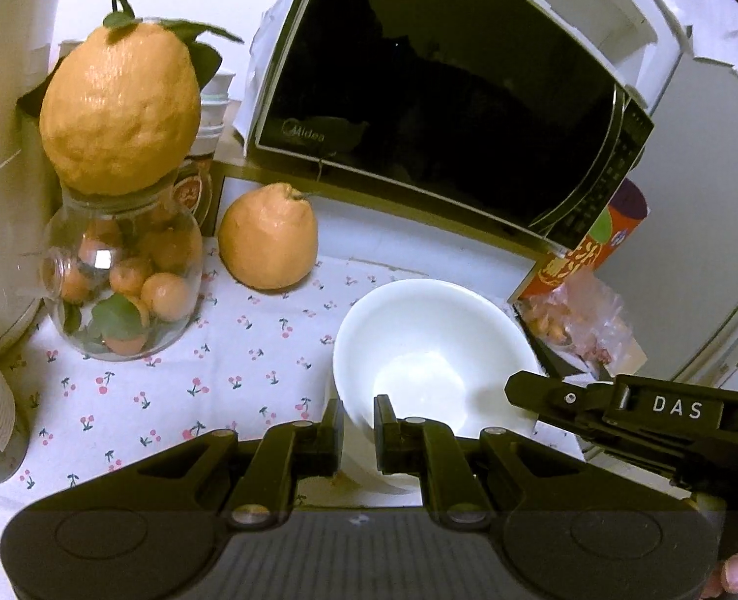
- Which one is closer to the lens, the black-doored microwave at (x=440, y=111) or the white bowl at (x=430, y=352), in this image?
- The nearer one is the white bowl.
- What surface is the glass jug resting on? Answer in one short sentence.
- It is resting on a white cloth with a small cherry print.
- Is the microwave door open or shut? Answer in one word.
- Shut
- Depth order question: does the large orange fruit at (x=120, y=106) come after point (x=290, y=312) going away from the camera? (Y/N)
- N
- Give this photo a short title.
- Gripper over a white bowl
